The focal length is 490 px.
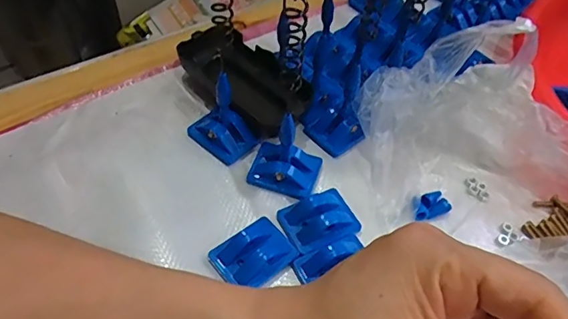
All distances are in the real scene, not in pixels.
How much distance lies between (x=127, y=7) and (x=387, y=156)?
1.022 m

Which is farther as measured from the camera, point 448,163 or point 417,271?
point 448,163

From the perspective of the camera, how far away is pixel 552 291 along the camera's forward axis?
6.59 inches

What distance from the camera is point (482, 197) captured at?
13.10 inches

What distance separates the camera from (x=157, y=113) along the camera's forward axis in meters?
0.364

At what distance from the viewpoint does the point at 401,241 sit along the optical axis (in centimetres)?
18.3

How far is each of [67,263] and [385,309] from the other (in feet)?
0.456

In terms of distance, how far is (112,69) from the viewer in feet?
1.288

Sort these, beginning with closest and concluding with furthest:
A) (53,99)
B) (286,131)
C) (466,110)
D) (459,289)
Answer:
(459,289)
(286,131)
(466,110)
(53,99)

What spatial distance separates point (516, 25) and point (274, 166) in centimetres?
17.8

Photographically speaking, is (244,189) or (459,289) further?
(244,189)

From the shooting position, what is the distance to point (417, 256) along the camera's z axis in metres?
0.176

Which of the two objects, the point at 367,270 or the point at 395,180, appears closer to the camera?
the point at 367,270

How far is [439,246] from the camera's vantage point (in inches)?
6.93

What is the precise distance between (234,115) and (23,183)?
146mm

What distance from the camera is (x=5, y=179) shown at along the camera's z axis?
325mm

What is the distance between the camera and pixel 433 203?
32.2 cm

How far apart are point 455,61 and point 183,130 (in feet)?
0.628

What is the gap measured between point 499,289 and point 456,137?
18.7cm

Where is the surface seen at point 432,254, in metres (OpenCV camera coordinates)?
(0.053, 0.034, 0.175)

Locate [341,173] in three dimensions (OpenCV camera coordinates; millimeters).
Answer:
(40, 10, 339)

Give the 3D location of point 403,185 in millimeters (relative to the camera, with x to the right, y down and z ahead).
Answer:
(79, 17, 326)

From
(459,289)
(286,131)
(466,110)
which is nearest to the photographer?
(459,289)
